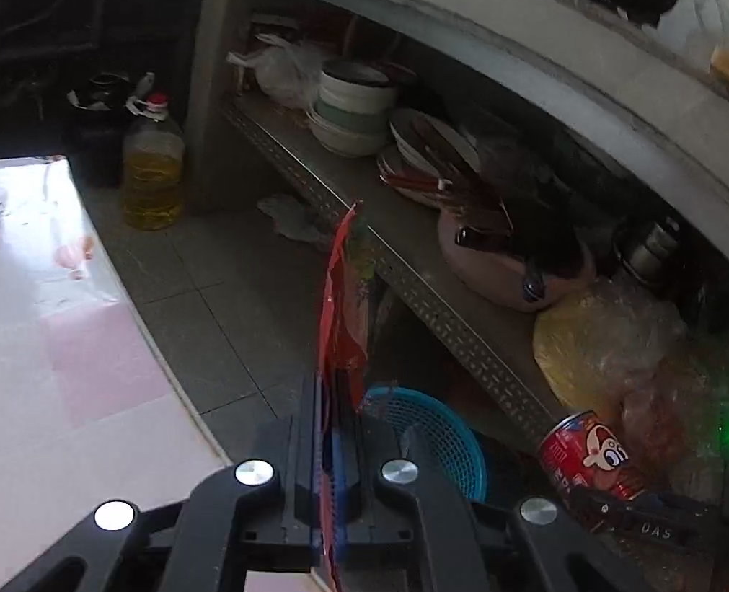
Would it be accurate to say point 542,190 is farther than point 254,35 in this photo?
No

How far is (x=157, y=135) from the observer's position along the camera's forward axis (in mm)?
907

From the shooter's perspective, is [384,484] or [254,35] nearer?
[384,484]

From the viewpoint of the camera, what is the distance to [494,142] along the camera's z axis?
2.482 ft

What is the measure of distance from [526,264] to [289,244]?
752mm

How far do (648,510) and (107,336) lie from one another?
37.8cm

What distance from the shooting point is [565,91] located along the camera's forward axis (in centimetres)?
35.6

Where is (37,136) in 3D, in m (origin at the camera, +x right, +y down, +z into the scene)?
(-1.063, -0.523, 1.095)

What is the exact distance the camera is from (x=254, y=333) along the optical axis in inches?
36.03

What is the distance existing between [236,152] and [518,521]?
112.4cm

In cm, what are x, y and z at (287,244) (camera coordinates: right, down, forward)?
(-20.3, -13.5, 115.4)

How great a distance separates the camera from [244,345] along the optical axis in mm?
882

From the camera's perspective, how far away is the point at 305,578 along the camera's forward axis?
0.204 metres

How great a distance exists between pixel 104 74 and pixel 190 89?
0.294 meters

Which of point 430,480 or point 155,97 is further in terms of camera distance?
point 155,97

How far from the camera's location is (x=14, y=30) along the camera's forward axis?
805 mm

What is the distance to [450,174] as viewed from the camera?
62.8 centimetres
